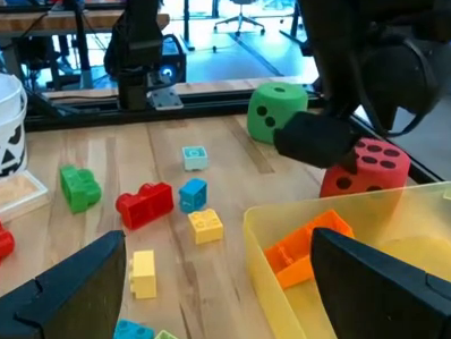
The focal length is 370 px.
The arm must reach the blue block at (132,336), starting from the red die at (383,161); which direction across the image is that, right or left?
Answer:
Left
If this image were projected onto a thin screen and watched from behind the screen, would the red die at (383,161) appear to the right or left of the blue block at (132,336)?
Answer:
Left
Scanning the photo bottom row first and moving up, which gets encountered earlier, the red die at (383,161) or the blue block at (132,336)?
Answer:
The blue block
